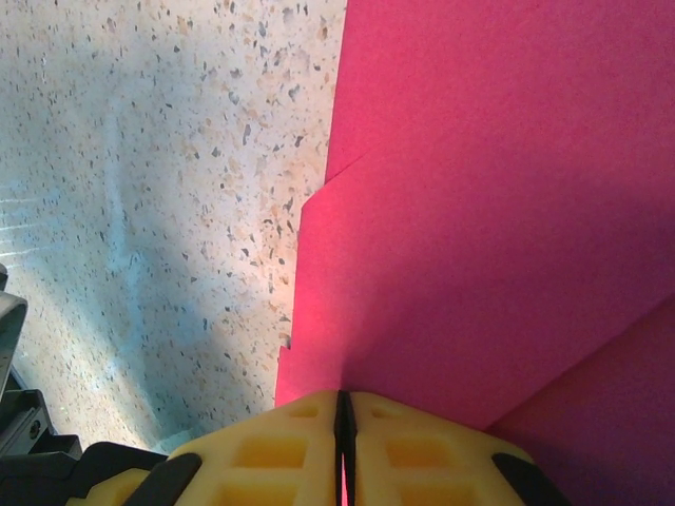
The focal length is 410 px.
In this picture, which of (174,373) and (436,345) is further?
(174,373)

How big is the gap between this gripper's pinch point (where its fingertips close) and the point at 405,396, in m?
0.017

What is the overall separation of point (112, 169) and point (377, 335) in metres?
0.120

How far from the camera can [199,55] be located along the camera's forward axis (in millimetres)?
102

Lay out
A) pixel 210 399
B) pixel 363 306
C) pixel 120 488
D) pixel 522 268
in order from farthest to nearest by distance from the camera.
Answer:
pixel 210 399
pixel 120 488
pixel 363 306
pixel 522 268

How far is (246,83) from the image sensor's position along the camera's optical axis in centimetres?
9.4

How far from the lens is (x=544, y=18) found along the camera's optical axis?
0.179 feet

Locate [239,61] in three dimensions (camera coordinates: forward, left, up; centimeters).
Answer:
(9.3, 2.3, 4.5)

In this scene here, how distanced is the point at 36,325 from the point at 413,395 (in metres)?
0.291

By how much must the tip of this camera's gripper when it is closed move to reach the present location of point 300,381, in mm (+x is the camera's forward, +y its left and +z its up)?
(9, 11, 4)

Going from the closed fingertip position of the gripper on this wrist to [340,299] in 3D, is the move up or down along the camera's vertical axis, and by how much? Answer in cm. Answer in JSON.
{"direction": "up", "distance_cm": 2.6}

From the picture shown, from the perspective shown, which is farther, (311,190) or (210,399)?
(210,399)

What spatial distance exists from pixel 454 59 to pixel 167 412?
161 mm

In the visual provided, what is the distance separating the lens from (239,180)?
0.336ft

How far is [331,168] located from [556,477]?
0.067 m

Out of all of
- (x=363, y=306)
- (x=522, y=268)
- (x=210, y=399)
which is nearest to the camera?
(x=522, y=268)

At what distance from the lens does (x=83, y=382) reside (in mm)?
229

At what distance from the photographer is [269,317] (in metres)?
0.107

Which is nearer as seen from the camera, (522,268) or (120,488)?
(522,268)

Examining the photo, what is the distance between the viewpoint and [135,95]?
4.96 inches

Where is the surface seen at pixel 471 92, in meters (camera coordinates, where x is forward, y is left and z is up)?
(0.062, -0.020, 0.025)

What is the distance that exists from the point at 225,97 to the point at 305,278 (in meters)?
0.048

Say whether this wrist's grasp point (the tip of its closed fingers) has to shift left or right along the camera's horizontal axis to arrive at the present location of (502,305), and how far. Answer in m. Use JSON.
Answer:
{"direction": "right", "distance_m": 0.025}

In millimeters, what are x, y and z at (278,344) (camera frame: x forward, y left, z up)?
(107, 16, -22)

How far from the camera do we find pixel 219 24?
9.5 centimetres

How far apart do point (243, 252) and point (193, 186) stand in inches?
1.03

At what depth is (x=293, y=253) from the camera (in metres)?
0.095
